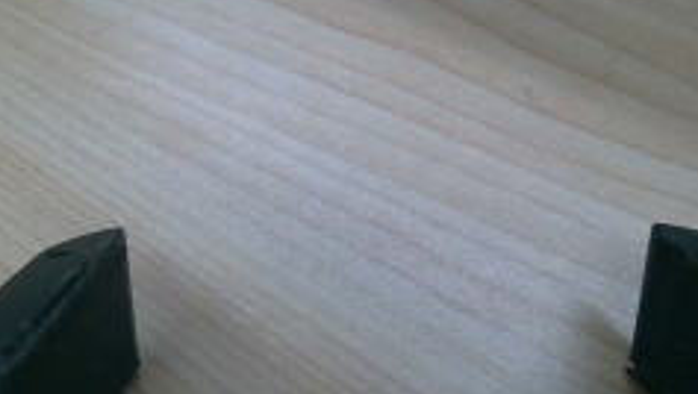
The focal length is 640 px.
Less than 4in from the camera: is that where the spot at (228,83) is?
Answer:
no
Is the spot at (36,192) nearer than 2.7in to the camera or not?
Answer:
no
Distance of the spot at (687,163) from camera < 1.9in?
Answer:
no
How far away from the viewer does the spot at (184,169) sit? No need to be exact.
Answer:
5in
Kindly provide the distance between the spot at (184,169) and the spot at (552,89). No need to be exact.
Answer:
3in
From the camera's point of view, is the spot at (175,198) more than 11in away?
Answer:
no
